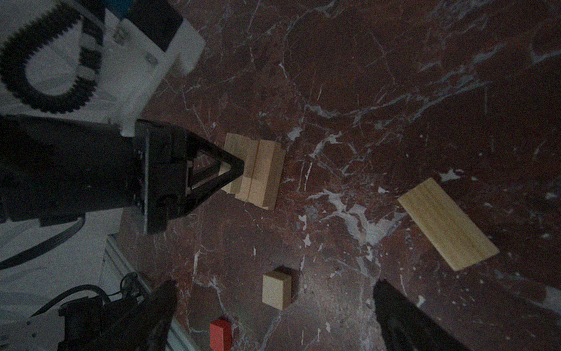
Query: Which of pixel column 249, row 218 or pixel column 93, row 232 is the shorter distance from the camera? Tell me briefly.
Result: Pixel column 249, row 218 is closer to the camera.
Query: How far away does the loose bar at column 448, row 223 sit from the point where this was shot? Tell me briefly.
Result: That's 5.9 inches.
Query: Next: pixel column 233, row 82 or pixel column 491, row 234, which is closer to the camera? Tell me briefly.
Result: Pixel column 491, row 234, it seems.
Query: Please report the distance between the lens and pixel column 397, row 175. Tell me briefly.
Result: It's roughly 7.2 inches from the lens.
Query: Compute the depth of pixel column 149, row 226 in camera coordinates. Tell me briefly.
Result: Looks like 4.9 inches.
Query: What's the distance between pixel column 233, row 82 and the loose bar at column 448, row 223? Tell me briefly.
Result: 13.1 inches
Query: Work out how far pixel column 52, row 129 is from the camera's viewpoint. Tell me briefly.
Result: Its depth is about 4.3 inches.
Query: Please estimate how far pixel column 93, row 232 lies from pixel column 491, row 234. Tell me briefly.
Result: Just about 34.0 inches.
